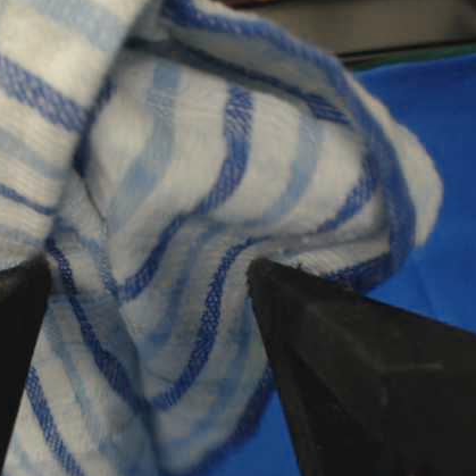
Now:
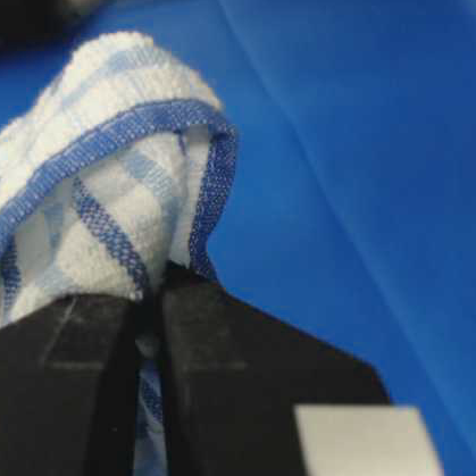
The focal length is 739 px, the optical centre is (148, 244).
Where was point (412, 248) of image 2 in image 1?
out of view
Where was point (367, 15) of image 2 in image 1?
out of view
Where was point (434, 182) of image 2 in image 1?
out of view
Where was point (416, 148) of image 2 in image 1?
out of view
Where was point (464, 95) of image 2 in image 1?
out of view
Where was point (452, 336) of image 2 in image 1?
out of view
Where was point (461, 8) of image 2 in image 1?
out of view
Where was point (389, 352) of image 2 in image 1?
out of view
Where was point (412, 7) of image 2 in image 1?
out of view
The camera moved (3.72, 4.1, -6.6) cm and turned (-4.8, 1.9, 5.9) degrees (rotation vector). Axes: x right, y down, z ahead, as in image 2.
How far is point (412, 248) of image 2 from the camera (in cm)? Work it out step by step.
Match in image 1: out of view, so can't triangulate
Depth by eye ≈ 42.5 cm
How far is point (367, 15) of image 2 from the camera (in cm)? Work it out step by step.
Match in image 1: out of view, so can't triangulate
Depth by eye ≈ 58.4 cm
